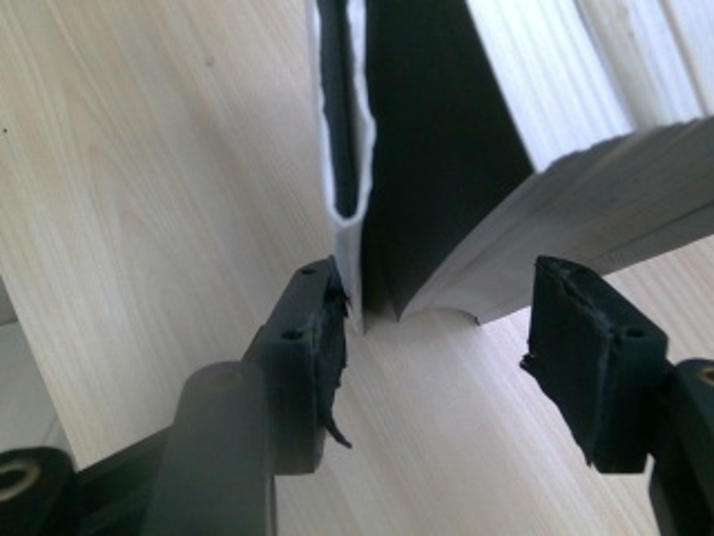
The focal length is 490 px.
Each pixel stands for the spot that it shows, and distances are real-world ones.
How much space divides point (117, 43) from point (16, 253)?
133 mm

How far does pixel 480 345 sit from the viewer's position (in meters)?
0.25

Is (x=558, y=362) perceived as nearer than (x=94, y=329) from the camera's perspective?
Yes

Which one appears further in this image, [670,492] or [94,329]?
[94,329]

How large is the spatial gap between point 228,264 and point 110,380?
83 millimetres

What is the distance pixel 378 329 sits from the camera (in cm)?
25.3

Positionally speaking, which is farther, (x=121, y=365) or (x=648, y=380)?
(x=121, y=365)

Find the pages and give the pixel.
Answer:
[663, 188]

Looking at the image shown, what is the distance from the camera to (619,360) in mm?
68

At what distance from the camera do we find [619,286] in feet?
0.81

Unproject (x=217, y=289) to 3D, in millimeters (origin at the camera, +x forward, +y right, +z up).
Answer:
(263, -73, -11)

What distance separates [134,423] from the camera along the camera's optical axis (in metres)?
0.25

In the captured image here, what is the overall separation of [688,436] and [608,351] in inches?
0.60

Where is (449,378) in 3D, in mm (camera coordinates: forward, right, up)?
(245, 48, -56)

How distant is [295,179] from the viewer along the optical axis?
0.891ft

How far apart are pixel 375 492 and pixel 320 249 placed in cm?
12.6

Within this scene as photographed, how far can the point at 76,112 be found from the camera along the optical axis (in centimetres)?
28.8

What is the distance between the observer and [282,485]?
0.24 m
